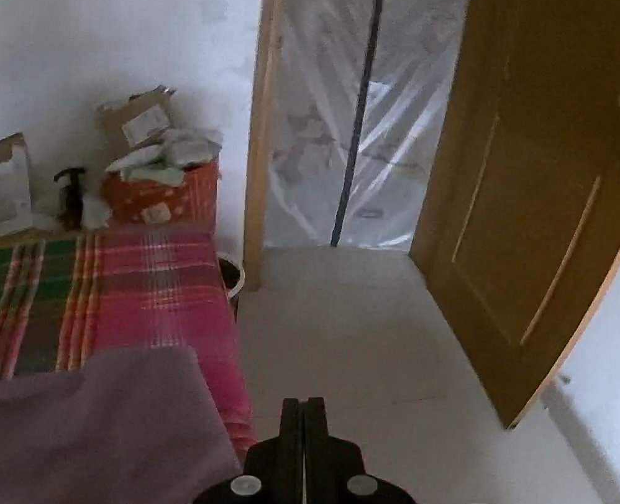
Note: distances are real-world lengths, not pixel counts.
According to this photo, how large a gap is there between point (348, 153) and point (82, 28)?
44.87 inches

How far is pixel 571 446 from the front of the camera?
92.5cm

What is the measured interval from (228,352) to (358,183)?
1.48m

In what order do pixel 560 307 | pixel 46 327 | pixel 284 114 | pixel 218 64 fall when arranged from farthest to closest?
pixel 284 114, pixel 218 64, pixel 560 307, pixel 46 327

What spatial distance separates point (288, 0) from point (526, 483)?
177.0cm

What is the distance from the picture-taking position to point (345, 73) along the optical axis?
1392 mm

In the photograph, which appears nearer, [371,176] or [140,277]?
[140,277]

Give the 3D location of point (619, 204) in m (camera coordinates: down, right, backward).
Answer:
(-0.143, 0.723, -0.674)

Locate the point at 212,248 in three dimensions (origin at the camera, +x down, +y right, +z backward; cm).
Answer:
(-0.4, -9.7, -37.2)

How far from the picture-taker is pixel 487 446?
0.94 m

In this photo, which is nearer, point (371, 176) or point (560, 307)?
point (560, 307)

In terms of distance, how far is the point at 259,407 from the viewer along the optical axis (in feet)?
3.25

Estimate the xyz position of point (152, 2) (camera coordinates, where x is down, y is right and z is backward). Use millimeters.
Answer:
(-759, -449, -881)

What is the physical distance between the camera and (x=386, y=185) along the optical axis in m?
1.70

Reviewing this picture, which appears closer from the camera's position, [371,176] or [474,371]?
[474,371]

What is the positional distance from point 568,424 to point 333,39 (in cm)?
161.5

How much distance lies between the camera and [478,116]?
1273mm

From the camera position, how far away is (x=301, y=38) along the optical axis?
4.193 ft

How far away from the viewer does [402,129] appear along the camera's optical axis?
61.85 inches

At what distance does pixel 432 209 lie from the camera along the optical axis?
1.63m

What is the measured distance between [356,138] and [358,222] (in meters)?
0.40

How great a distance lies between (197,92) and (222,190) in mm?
339

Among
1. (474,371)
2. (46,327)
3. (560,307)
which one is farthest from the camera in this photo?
(474,371)
